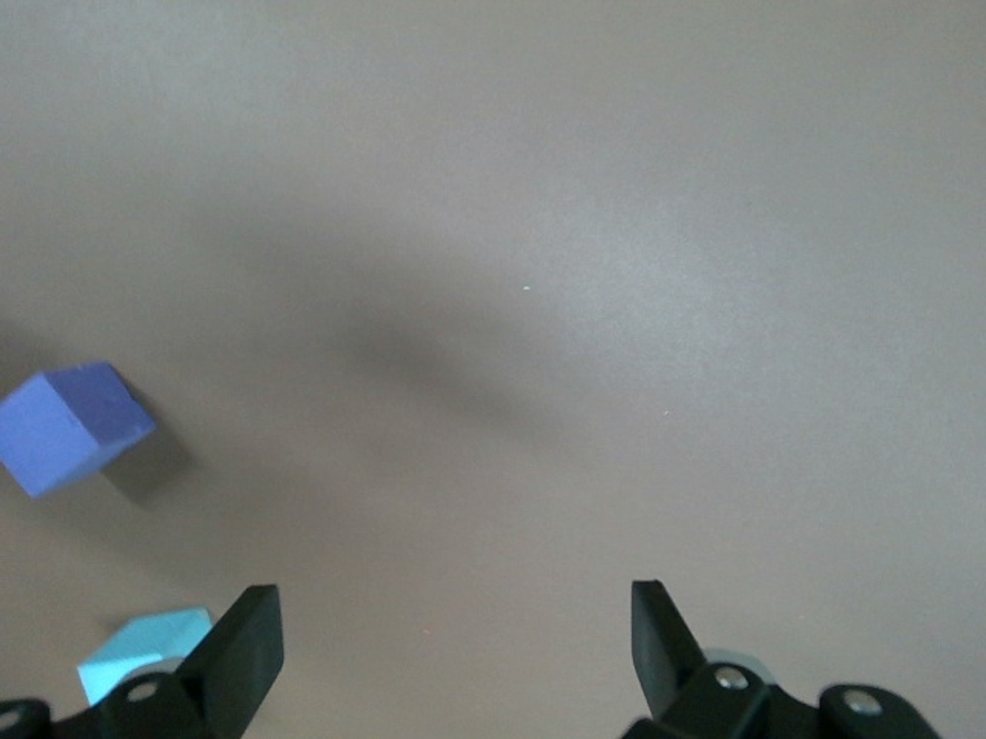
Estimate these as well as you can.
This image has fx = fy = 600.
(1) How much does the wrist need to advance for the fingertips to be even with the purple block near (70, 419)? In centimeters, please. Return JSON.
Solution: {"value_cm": 20.5}
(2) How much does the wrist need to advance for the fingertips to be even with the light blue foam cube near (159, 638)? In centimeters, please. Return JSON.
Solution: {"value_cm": 23.1}
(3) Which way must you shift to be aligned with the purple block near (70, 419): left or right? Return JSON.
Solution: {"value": "left"}
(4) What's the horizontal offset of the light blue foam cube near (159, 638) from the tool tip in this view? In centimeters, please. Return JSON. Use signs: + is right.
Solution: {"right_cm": -22.0}
